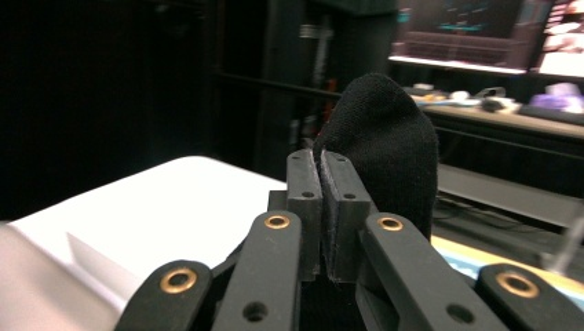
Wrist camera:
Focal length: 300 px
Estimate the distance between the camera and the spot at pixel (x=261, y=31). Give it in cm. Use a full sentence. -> From the viewpoint of this photo, the spot at pixel (x=261, y=31) is 143.5 cm away.
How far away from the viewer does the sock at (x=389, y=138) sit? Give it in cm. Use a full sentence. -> The sock at (x=389, y=138) lies at roughly 14.0 cm from the camera.
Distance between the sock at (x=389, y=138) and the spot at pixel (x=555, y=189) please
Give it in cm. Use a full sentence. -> The distance from the sock at (x=389, y=138) to the spot at pixel (x=555, y=189) is 188.8 cm.
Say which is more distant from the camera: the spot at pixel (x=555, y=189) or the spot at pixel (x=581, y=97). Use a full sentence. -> Of the pair the spot at pixel (x=555, y=189) and the spot at pixel (x=581, y=97), the one farther out is the spot at pixel (x=555, y=189).
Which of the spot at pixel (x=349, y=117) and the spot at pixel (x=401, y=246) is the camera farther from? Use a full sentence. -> Looking at the spot at pixel (x=349, y=117) and the spot at pixel (x=401, y=246), the one further back is the spot at pixel (x=349, y=117).
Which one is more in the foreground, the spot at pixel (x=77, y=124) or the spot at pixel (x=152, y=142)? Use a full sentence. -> Out of the spot at pixel (x=77, y=124) and the spot at pixel (x=152, y=142), closest to the camera is the spot at pixel (x=77, y=124).
